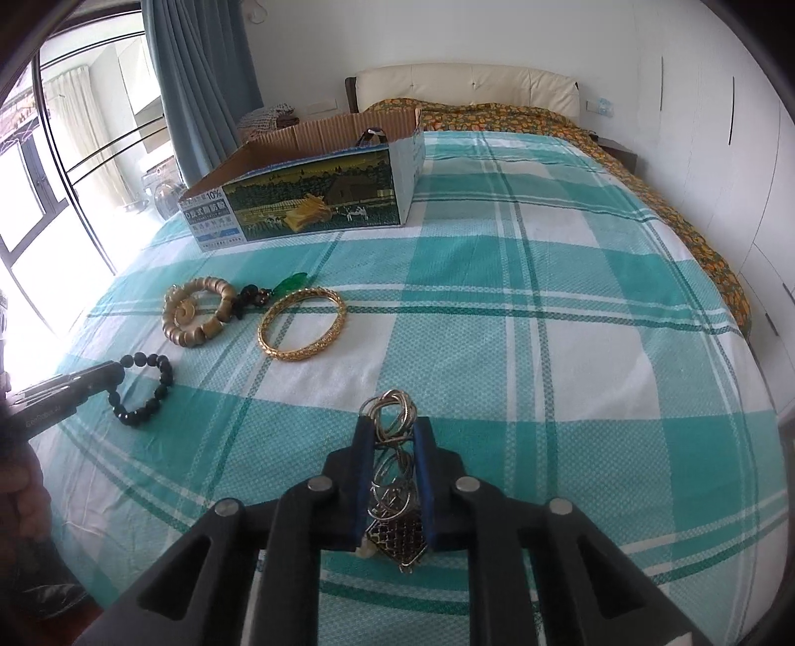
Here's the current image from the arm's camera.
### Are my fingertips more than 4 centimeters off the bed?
no

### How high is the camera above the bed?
around 14.5 centimeters

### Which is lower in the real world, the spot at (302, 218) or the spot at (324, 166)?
the spot at (302, 218)

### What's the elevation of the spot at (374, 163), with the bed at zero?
around 6.9 centimeters

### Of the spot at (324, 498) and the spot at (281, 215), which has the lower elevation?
the spot at (281, 215)

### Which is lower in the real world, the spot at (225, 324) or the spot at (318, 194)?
the spot at (225, 324)

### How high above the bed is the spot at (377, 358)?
around 0.0 centimeters

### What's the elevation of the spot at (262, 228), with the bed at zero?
around 1.6 centimeters

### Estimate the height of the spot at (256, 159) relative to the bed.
around 5.9 centimeters

